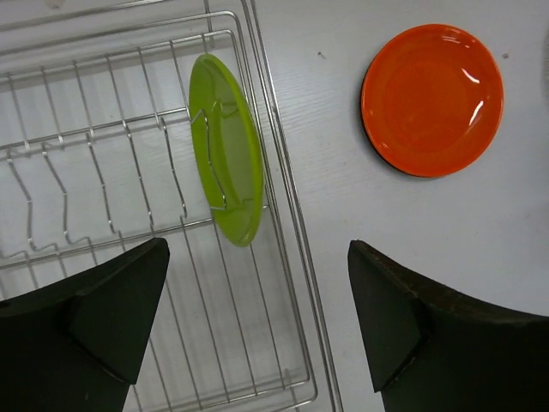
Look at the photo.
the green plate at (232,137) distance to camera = 23 cm
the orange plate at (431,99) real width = 15 cm
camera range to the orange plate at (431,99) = 36 cm
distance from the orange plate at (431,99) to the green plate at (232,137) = 25 cm
